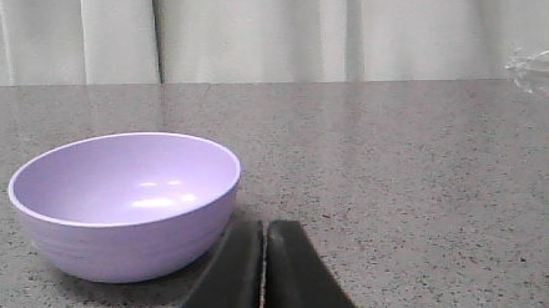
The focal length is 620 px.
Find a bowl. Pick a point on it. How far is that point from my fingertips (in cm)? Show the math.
Where the fingertips would meet: at (265, 270), depth ≈ 12.0 cm
Bowl: at (126, 202), depth ≈ 41.5 cm
Ahead = object depth - fingertip depth = 41.5 - 12.0 = 29.5 cm
Right of the fingertips ≈ -9.3 cm
Down from the fingertips ≈ 2.8 cm
Straight-line distance = √(ahead² + right² + down²) = √(29.5² + (-9.3)² + 2.8²) = 31.1 cm
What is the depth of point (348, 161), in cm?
52.8
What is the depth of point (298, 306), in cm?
8.6
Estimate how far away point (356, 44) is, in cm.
78.1
